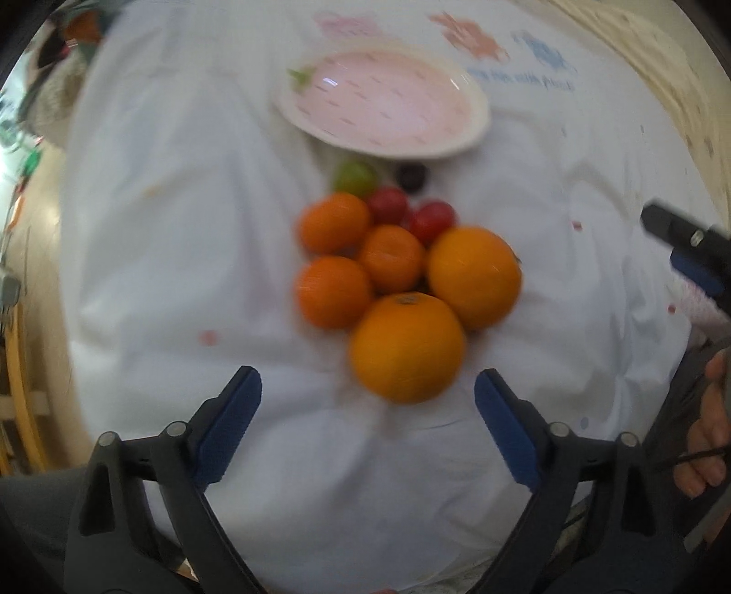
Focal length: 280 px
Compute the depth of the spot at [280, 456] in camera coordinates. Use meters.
0.137 m
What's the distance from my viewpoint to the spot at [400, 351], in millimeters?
123 mm
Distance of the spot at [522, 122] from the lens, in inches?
9.1 in
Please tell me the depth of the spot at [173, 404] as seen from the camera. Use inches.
5.2 in
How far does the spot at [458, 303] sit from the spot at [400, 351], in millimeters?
51 mm
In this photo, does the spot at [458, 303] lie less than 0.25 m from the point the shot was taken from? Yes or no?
yes
